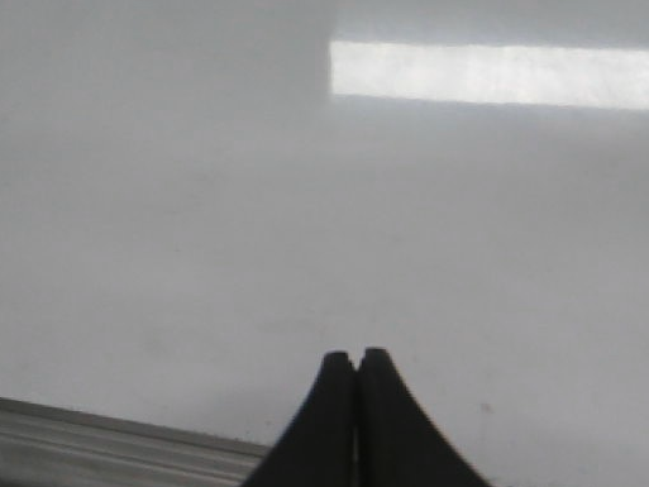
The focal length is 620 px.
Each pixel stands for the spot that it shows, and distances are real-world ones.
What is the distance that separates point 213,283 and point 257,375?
0.102 feet

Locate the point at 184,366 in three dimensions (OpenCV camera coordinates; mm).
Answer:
(-41, 36, 187)

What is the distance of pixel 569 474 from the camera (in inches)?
6.44

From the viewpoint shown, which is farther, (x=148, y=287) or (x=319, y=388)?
(x=148, y=287)

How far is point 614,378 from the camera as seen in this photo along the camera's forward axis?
16.7 centimetres

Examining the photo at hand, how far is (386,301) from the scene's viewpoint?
0.181m

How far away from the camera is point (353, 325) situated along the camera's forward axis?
0.180m

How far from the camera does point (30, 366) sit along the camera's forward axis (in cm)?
19.3

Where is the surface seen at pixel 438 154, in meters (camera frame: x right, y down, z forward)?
(0.035, -0.027, 0.186)

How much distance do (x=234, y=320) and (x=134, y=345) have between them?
31 millimetres

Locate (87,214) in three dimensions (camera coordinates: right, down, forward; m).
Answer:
(-0.076, -0.009, 0.204)

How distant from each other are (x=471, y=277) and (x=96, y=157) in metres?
0.126

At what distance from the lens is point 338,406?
92mm

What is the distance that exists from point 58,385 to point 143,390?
2.6 cm

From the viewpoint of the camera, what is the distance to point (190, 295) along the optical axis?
0.192 metres

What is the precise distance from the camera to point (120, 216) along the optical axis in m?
0.202

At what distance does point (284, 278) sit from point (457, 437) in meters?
0.067

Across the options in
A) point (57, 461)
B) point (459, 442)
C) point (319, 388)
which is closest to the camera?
point (319, 388)

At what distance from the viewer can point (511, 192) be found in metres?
0.181

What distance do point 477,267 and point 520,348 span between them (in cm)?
2.6

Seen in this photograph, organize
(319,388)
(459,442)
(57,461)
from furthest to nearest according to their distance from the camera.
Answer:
(57,461) → (459,442) → (319,388)

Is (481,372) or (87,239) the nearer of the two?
(481,372)

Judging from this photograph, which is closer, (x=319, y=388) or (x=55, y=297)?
(x=319, y=388)
